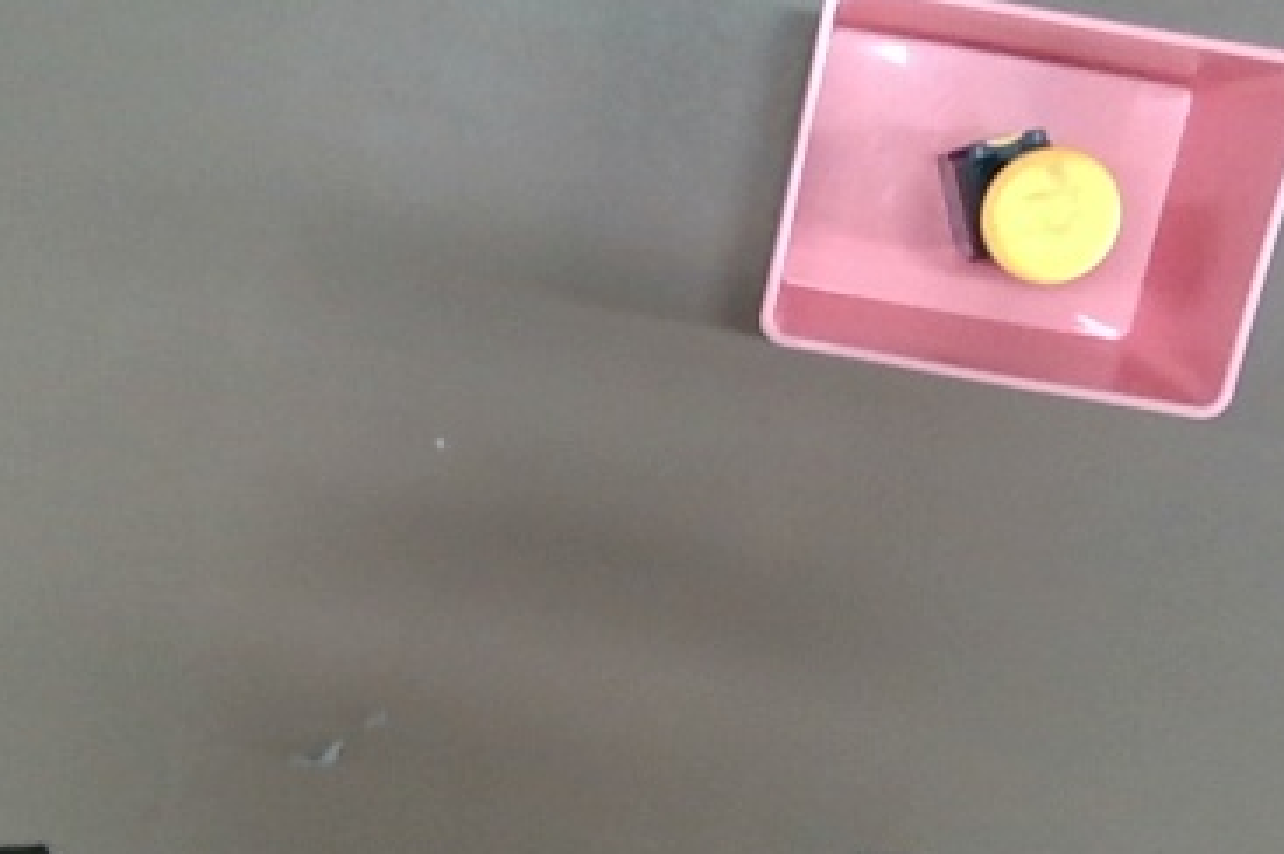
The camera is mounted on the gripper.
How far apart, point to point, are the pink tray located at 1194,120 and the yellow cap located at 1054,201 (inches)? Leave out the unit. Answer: 4.0
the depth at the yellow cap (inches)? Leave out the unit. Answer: 15.3
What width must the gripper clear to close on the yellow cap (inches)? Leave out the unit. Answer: 1.6
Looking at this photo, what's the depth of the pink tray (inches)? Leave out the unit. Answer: 17.8
